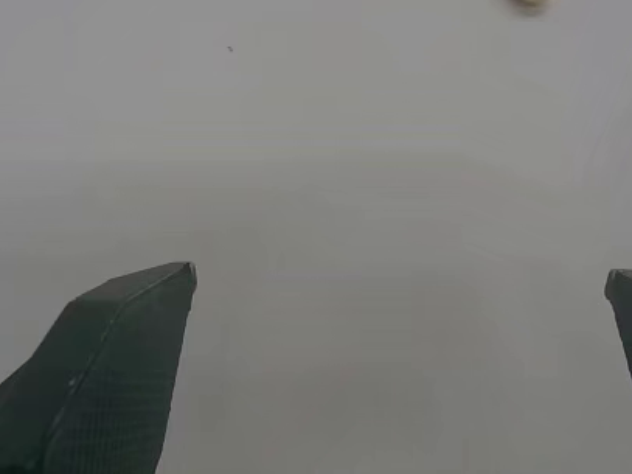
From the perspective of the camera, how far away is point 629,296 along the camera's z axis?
0.303 ft

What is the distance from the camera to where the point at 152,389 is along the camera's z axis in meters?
0.083

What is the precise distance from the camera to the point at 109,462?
69mm

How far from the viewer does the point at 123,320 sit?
0.075m

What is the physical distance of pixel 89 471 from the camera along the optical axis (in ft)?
0.214

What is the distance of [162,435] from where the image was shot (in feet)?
0.282

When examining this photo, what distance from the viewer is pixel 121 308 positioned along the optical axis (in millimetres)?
75
